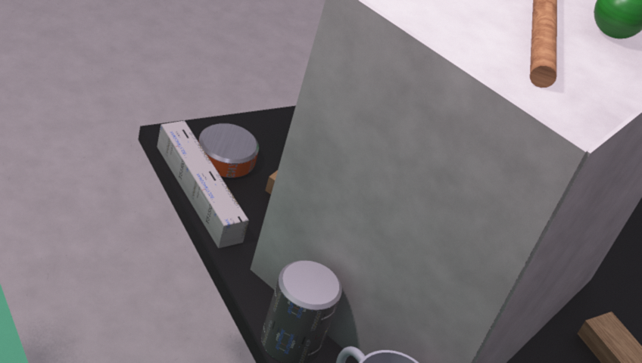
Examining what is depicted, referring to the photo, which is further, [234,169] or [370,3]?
[234,169]

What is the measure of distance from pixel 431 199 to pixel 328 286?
0.183 meters

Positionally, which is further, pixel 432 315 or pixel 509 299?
pixel 432 315

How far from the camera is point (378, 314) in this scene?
3.757 ft

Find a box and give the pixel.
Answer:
(202, 184)

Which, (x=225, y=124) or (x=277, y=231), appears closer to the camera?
(x=277, y=231)

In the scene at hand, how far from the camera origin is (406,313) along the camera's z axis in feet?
3.652

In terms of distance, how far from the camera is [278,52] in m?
2.946

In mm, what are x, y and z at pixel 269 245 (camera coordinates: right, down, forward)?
(-64, 79, 1227)

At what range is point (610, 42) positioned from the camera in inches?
40.88

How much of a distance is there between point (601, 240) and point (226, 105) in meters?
1.593

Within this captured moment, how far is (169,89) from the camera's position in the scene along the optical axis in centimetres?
269.3

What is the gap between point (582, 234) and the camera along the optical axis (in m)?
1.114

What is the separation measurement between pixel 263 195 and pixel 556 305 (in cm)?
42.0

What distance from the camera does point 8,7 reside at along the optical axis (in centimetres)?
279.7

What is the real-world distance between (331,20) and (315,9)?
86.46 inches

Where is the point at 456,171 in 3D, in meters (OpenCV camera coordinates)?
(0.135, -0.010, 0.984)

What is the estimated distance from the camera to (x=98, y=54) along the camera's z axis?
2.733 metres
